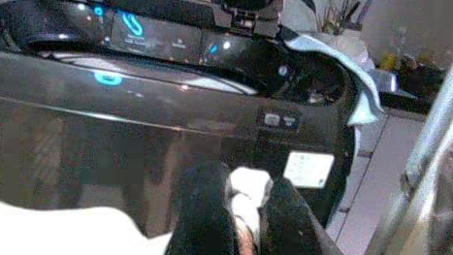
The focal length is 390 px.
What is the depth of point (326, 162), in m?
0.48
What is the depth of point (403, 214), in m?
0.48
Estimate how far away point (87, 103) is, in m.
0.41
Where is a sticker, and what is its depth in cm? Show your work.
Pixel: (307, 169)
Edge pixels: (307, 187), (310, 152)
Size in the image = √((310 - 307)² + (187 - 152)²) = 35 px
Physical size ≈ 4.5 cm
Depth = focal length × physical size / size in the image = 390 × 4.5 / 35 = 50.1 cm
